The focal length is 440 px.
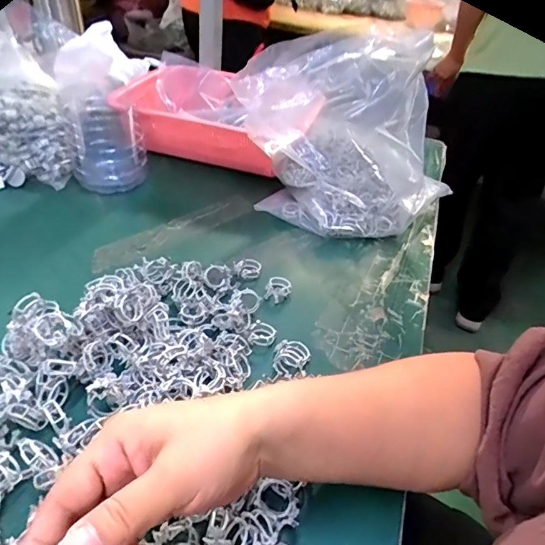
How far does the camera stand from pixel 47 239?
524 millimetres

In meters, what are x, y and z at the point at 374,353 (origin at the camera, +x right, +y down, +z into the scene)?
(0.097, 0.077, 0.421)

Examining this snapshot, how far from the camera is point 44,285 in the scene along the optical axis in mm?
498

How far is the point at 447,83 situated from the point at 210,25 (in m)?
0.662

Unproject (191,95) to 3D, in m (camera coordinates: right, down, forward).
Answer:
(-0.133, -0.290, 0.723)

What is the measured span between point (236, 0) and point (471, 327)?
1205 mm

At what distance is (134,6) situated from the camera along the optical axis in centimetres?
165.1

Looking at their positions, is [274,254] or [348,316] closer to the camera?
[348,316]

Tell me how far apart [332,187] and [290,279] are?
5.49 inches

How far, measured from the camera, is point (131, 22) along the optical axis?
1645 millimetres

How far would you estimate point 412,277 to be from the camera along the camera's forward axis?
510mm

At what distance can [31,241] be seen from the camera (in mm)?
520

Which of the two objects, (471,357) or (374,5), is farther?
(374,5)

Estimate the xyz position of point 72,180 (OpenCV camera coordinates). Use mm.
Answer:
(-272, -125, 601)

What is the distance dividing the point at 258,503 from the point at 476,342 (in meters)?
1.368

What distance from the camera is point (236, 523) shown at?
278 millimetres

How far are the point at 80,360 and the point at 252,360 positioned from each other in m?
0.144

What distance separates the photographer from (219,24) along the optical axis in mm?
717

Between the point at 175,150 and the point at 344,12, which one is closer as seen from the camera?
the point at 175,150

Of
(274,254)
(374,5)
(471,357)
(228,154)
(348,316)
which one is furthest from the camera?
(374,5)

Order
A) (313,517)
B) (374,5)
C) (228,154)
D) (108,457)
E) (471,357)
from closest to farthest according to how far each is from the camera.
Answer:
(108,457), (313,517), (471,357), (228,154), (374,5)

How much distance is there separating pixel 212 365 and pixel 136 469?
0.144m

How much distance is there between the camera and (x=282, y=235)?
1.787ft
